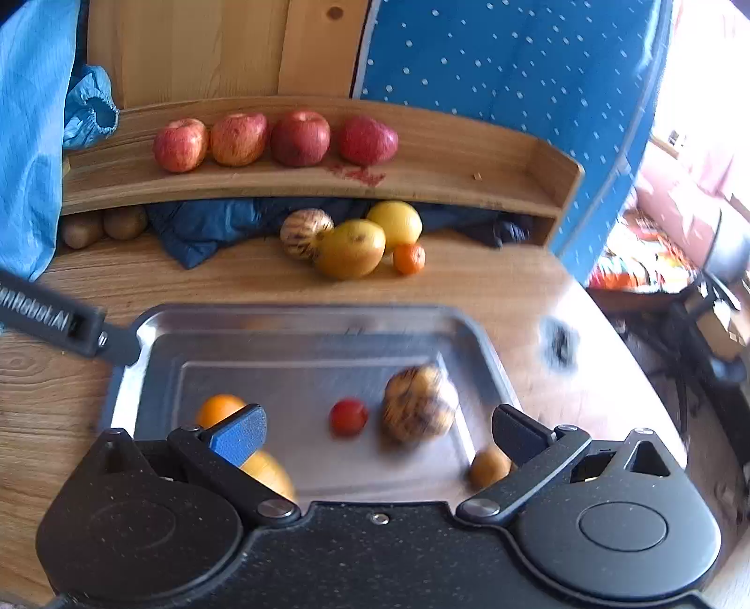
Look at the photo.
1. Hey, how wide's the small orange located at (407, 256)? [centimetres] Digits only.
3
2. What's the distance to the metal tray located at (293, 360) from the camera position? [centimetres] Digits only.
26
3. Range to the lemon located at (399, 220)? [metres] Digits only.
0.35
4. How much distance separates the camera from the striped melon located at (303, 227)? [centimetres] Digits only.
32
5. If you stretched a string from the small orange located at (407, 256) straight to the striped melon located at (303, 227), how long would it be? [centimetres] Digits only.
11
